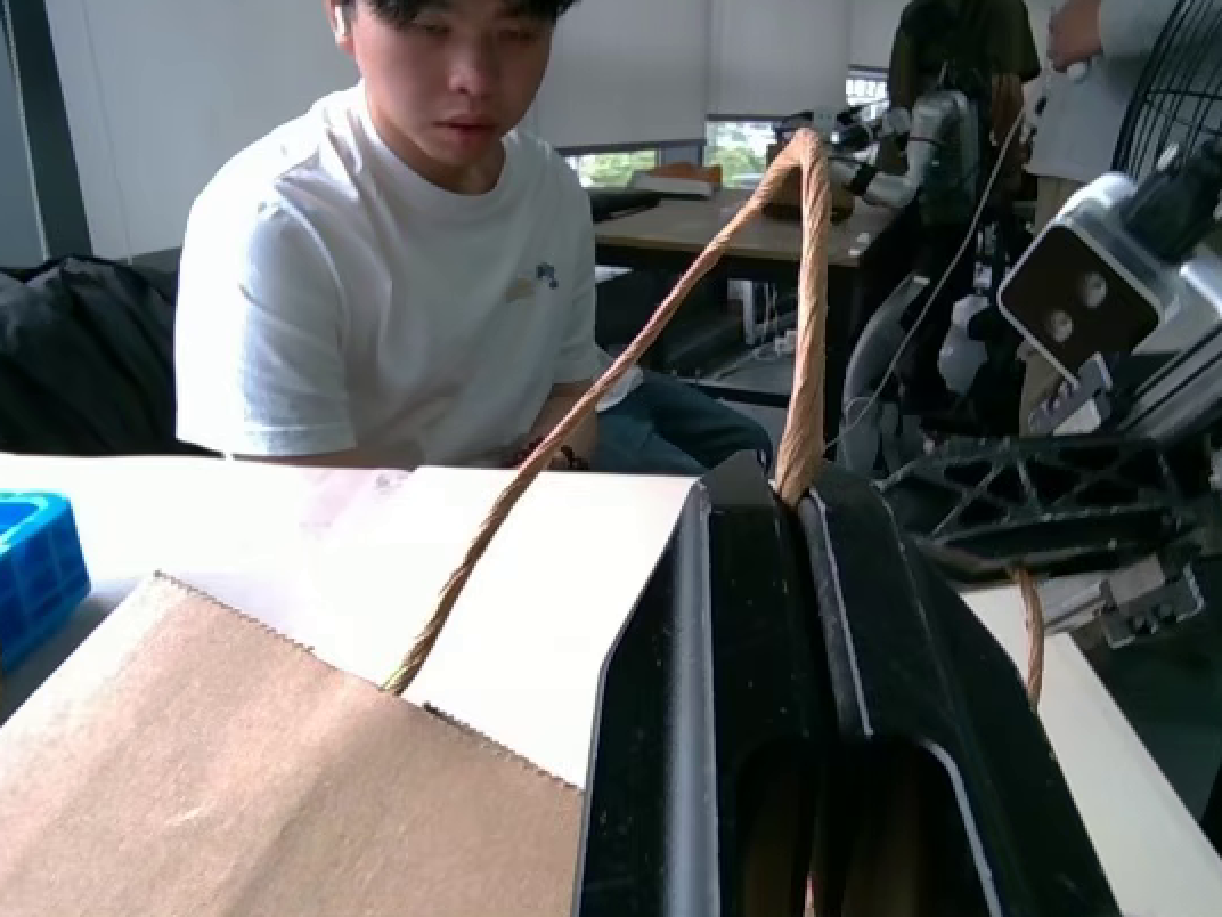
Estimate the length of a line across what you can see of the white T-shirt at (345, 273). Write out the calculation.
True span ≈ 41.1 cm
Edge pixels: (182, 263), (594, 290)
Apparent span = √((594 - 182)² + (290 - 263)²) = 413 px
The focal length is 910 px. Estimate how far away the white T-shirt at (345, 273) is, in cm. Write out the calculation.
Distance = focal length · true span / apparent span = 910 · 41.1 / 413 = 90.6 cm
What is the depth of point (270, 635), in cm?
12.9
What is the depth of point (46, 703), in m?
0.126
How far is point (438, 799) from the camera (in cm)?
11.1
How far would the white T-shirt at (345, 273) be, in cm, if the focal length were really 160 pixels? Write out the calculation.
Distance = focal length · true span / apparent span = 160 · 41.1 / 413 = 15.9 cm
